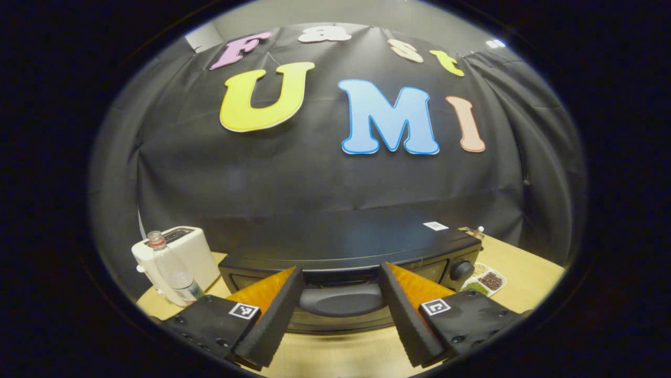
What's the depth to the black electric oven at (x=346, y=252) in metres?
0.187
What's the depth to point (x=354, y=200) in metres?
0.496
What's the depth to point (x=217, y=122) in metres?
0.427
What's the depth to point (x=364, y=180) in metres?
0.496
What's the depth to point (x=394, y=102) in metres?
0.497
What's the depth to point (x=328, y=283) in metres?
0.149
